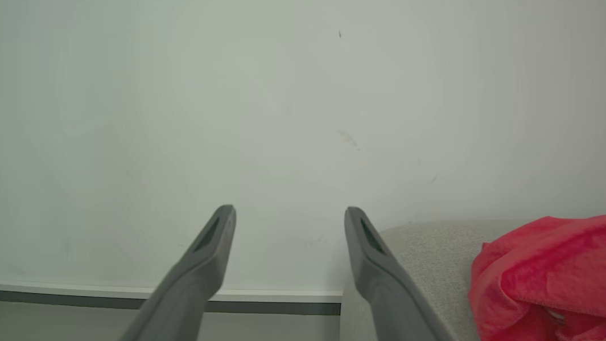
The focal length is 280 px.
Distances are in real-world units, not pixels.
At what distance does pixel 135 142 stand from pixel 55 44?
193mm

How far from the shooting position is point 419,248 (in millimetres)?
344

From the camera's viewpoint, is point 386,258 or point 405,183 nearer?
point 386,258

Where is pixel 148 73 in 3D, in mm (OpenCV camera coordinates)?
(-250, -157, 435)

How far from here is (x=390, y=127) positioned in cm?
47.3

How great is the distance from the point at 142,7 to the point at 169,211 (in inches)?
14.00

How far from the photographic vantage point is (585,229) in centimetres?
18.9

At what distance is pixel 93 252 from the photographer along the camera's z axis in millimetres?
576

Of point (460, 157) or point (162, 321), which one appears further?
point (460, 157)

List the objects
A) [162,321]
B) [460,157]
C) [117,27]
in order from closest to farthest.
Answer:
[162,321], [117,27], [460,157]

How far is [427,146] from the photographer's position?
48.6 centimetres

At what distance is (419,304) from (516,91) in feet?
1.716

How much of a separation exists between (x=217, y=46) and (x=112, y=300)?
0.633 metres

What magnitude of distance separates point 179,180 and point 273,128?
0.673ft

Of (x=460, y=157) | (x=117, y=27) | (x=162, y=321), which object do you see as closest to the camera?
(x=162, y=321)

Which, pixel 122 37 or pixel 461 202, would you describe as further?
pixel 461 202

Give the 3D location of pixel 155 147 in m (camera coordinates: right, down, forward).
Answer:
(-0.266, -0.040, 0.484)

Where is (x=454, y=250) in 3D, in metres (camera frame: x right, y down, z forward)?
(0.177, 0.094, 0.325)

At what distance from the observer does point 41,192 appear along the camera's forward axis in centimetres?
51.7

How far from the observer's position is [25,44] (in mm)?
413

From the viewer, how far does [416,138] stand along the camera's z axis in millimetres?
480

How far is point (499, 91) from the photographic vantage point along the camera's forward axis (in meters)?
0.450

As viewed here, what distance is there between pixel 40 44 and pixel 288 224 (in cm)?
52.2
